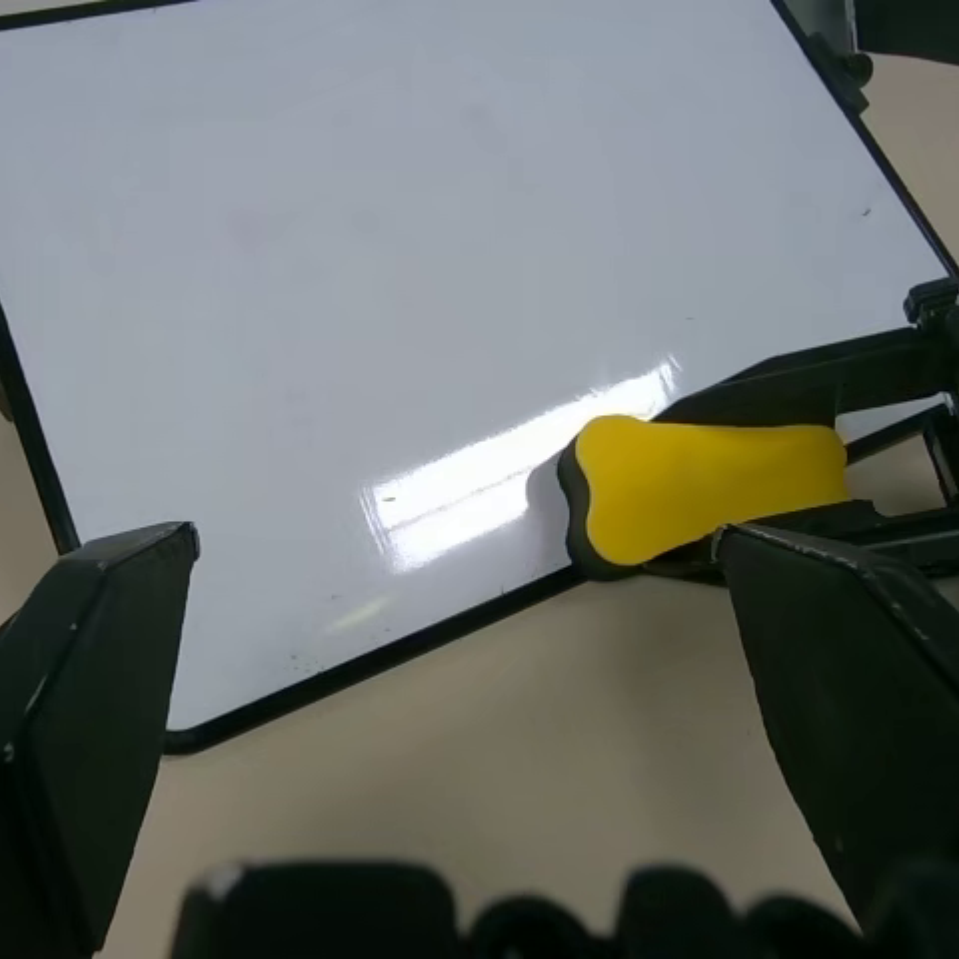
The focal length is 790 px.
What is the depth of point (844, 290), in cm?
24.5
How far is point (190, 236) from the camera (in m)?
0.207
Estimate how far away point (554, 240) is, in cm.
22.9
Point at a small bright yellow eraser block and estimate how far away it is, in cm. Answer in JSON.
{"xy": [650, 488], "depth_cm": 18.8}
